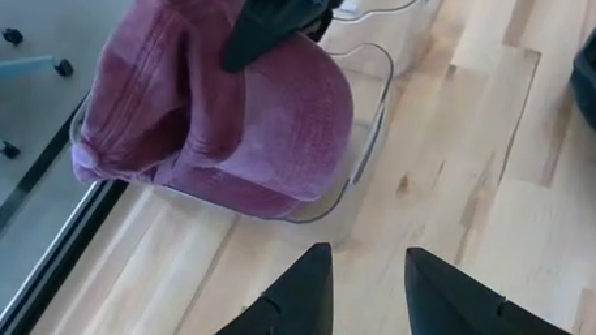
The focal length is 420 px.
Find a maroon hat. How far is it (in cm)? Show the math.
Location: (215, 97)
Opposite edges: (101, 59), (348, 141)
Apparent span = √((348 - 101)² + (141 - 59)²) = 260 px
Physical span ≈ 17.7 cm
Depth = focal length · physical span / apparent span = 420 · 17.7 / 260 = 28.6 cm
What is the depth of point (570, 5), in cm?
46.9
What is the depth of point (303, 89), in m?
0.30
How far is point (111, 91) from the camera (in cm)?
26.9
